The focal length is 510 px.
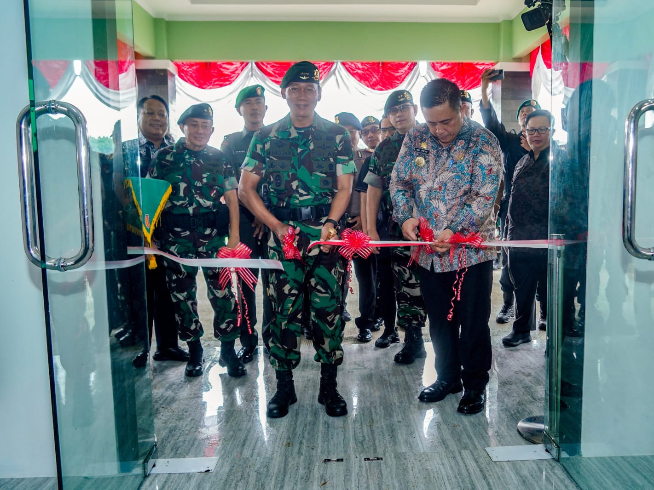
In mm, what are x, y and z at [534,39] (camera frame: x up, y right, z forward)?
(2593, 2608, 6421)

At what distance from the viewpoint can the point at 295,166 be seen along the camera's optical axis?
2.51 m

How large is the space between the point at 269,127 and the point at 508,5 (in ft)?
17.7

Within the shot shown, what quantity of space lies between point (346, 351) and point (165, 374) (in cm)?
117

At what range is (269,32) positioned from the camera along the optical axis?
23.7ft

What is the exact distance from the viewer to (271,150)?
2.53 meters

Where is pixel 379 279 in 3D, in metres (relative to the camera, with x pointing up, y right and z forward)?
(-0.24, 0.38, 3.64)

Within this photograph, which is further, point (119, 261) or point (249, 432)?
point (249, 432)

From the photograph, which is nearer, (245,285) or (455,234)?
(455,234)

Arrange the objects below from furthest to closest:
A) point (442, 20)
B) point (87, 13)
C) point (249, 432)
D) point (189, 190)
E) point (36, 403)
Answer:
1. point (442, 20)
2. point (189, 190)
3. point (249, 432)
4. point (36, 403)
5. point (87, 13)

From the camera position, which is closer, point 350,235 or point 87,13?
point 87,13

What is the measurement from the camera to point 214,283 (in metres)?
3.01

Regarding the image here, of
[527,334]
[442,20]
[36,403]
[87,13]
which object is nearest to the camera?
[87,13]

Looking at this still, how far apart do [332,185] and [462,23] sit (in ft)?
19.1

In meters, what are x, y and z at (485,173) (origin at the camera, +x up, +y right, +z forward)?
(0.33, 0.72, 2.32)

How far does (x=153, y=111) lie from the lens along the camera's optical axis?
3.29 metres

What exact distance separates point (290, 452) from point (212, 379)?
102cm

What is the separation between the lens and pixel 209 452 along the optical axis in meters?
2.14

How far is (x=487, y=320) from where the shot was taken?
241 centimetres

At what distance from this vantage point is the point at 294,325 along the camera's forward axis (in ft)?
8.16

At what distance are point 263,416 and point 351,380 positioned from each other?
2.11ft

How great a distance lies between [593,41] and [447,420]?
5.51 feet

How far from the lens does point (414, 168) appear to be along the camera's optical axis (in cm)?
249
